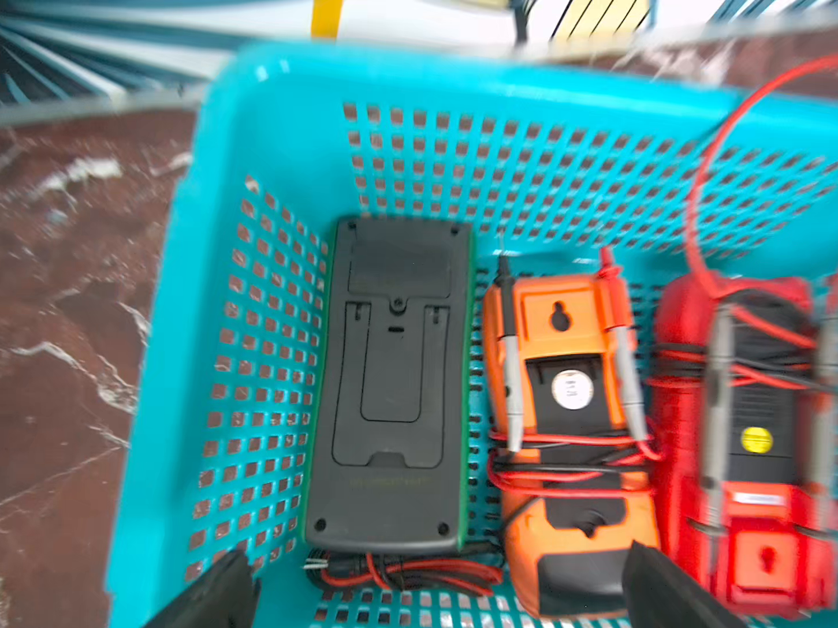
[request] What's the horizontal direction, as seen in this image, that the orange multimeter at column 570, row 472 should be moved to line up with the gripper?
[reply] left
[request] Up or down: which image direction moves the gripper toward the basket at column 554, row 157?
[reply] up
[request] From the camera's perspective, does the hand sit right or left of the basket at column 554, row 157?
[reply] left
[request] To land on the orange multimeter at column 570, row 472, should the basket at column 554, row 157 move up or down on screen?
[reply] down
